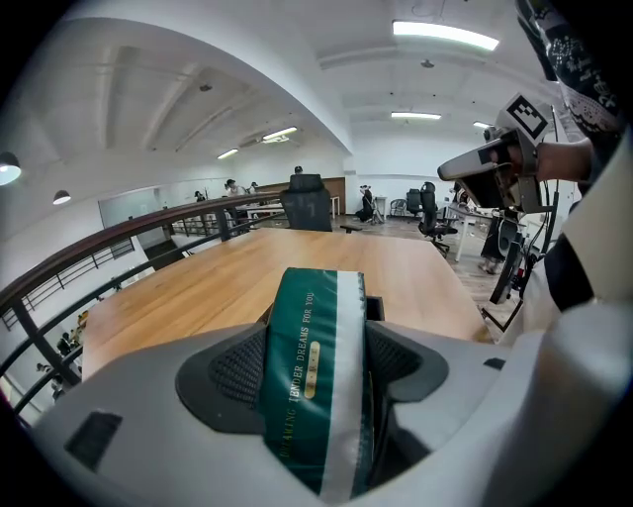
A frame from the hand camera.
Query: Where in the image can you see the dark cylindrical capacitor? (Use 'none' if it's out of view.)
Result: none
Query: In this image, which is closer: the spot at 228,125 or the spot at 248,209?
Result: the spot at 248,209
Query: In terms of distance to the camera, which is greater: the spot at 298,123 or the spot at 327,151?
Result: the spot at 327,151
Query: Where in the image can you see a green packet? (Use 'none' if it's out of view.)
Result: 308,367
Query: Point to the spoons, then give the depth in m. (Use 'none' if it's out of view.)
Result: none
